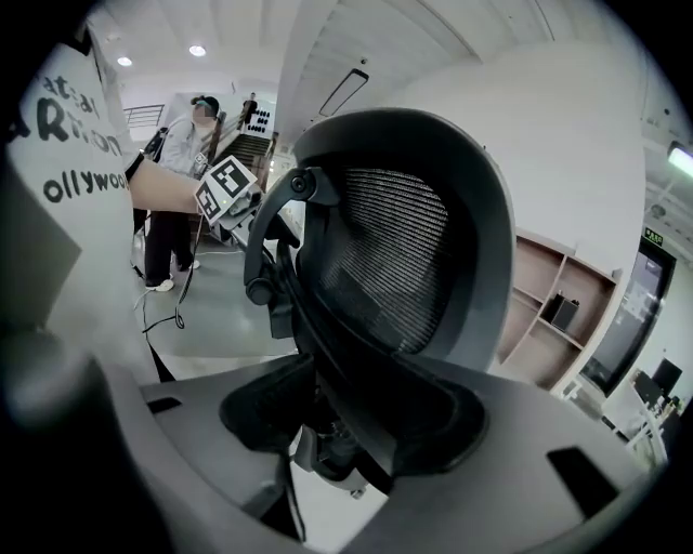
Need to know the nearer one: pixel <224, 148> or pixel <482, 305>.
Answer:
pixel <482, 305>
What's the range from the camera to pixel <474, 303>?
Answer:
~0.108 metres
Between pixel <474, 303> and pixel <224, 148>, how far is it?
Answer:
~5.586 metres
